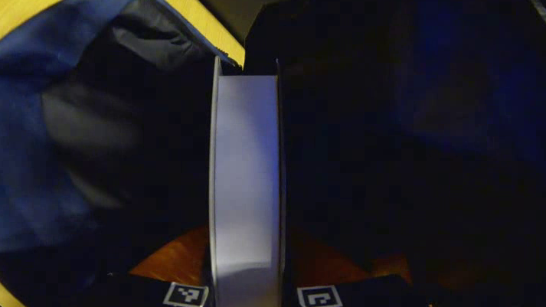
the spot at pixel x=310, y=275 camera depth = 9cm.
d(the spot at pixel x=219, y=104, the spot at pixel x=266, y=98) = 2cm.
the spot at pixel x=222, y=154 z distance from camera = 11cm.
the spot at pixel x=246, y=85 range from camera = 11cm.
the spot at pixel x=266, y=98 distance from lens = 11cm.
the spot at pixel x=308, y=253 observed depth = 11cm.
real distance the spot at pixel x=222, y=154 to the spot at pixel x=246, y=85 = 4cm.
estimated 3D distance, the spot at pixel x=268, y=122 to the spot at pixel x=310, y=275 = 8cm.
